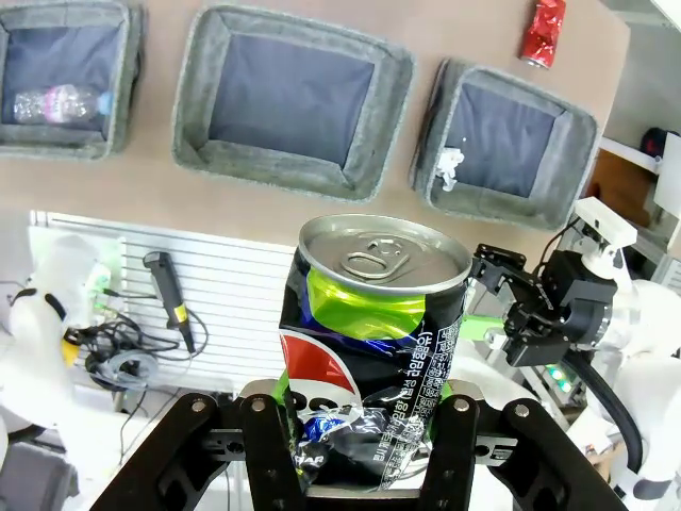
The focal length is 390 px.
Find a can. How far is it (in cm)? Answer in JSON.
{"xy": [372, 313], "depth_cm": 9.7}
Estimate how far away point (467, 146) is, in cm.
58.6
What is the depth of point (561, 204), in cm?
61.5
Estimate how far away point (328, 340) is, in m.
0.102
